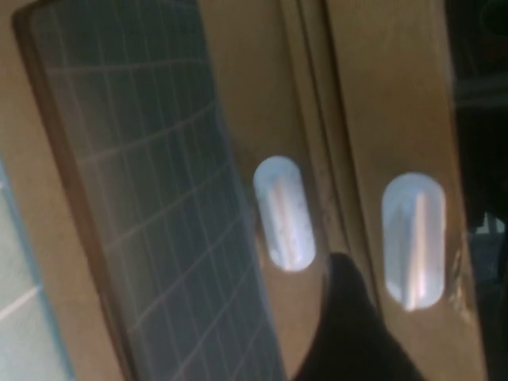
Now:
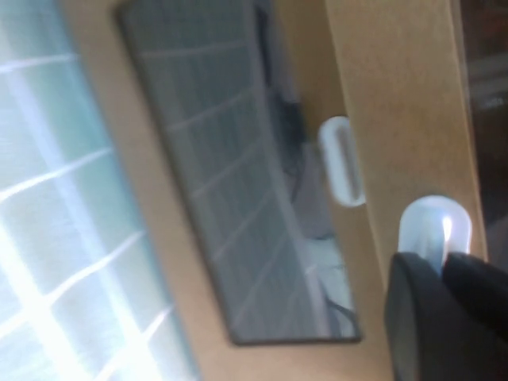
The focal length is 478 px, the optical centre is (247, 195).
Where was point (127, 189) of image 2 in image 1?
[23, 228]
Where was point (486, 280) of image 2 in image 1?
on the gripper
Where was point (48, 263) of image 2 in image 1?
out of view
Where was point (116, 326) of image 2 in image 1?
out of view
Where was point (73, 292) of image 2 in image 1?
out of view
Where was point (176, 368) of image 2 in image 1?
out of view
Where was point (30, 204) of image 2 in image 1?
out of view
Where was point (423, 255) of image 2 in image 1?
moved
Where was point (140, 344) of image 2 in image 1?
out of view
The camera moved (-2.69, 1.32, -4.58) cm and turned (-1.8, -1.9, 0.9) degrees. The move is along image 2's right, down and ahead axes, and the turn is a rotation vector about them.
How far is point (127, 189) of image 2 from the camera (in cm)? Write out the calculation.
In image 1: (23, 228)
Lens distortion: small
With the camera's turn undone = (23, 228) rotated by (1.8, 1.9, -0.9) degrees = (43, 216)
Shift in x = 43 − 127 = -84 px
Pixels from centre = 43 − 247 = -204 px
Depth = (focal length × move right − pixels from centre × move ahead) ÷ shift = (478 × (-2.69) − (-204) × (-4.58)) ÷ (-84) = (-1285.82 − 934.32) ÷ (-84) = -2220.14 ÷ (-84) = 26.4 cm
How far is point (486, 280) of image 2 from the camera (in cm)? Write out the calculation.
In image 1: it moves with the camera, so can't triangulate
Depth ≈ 9.6 cm
